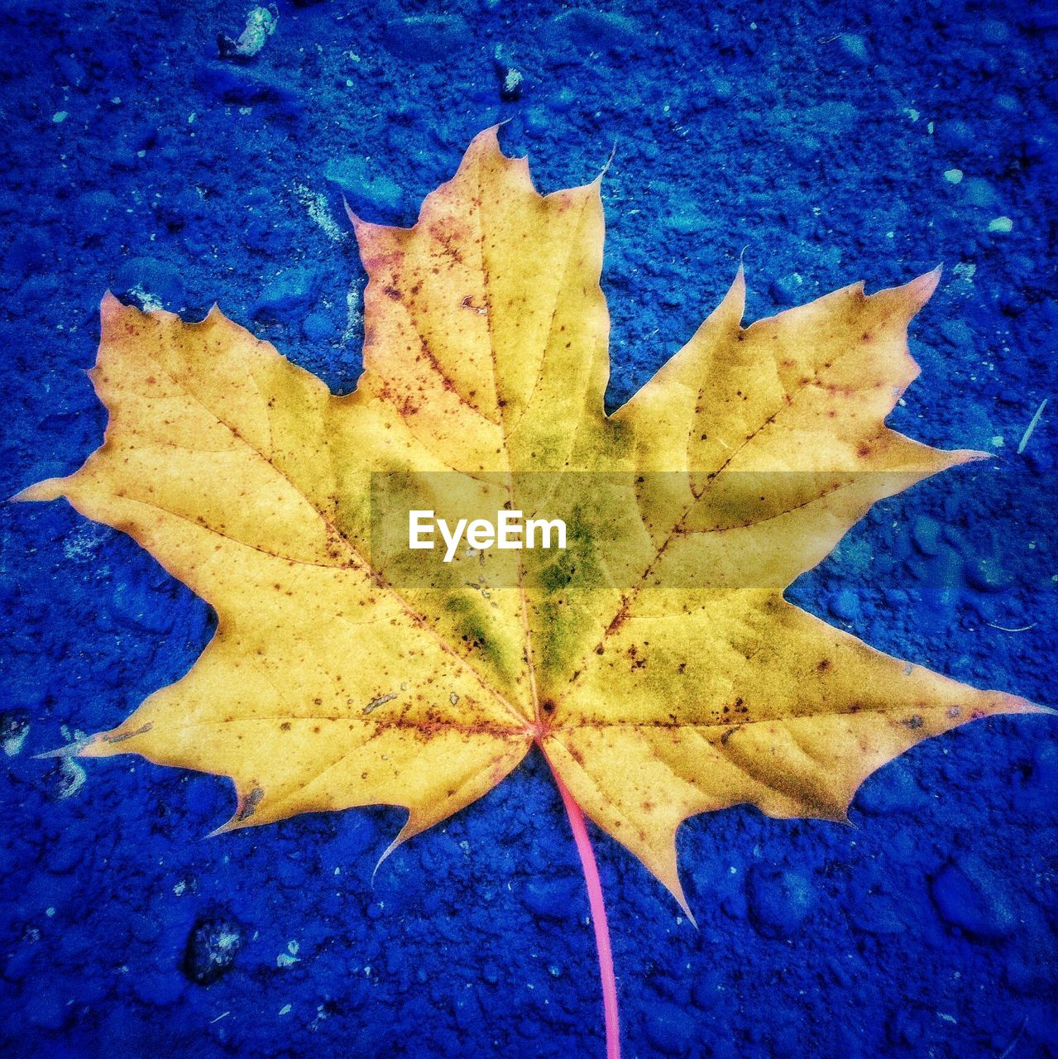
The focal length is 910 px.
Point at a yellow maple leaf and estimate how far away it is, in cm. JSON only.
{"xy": [517, 626], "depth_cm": 13.0}
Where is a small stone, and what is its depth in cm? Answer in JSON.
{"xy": [591, 31], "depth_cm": 16.2}
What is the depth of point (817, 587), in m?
0.151
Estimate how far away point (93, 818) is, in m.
0.147
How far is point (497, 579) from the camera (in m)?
0.129
